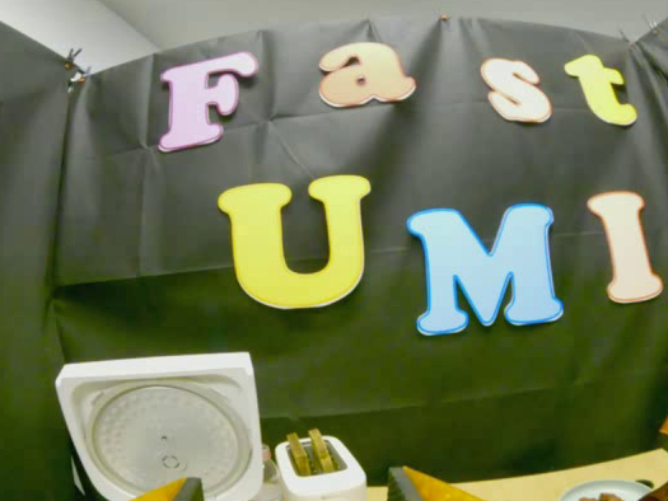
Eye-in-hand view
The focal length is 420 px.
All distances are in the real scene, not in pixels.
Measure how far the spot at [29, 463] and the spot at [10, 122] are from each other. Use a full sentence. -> The distance of the spot at [29, 463] from the spot at [10, 122] is about 106.9cm.
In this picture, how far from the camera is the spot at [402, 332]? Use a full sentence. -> From where the picture was taken, the spot at [402, 332] is about 91.2cm away.
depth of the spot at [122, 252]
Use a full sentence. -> The spot at [122, 252] lies at roughly 96.8cm from the camera.
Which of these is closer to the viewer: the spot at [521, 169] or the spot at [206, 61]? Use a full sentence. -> Comparing how far the spot at [521, 169] and the spot at [206, 61] are from the camera, the nearer is the spot at [521, 169].
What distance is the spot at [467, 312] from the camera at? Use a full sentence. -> In this image, the depth of the spot at [467, 312] is roughly 91.0cm.
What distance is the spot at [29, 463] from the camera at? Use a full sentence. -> The spot at [29, 463] has a depth from the camera of 66.5cm.
